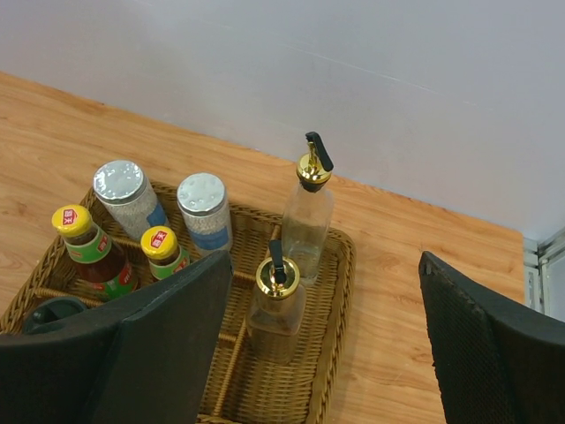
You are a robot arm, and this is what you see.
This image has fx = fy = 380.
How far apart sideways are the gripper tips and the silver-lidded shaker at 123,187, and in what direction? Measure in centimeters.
Left: 24.7 cm
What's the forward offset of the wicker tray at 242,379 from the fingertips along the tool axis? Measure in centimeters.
6.9 cm
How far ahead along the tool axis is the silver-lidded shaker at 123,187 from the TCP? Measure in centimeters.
22.6 cm
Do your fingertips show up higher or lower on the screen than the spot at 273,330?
Higher
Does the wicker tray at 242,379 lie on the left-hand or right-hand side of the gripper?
Left
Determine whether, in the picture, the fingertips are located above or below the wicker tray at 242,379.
Above
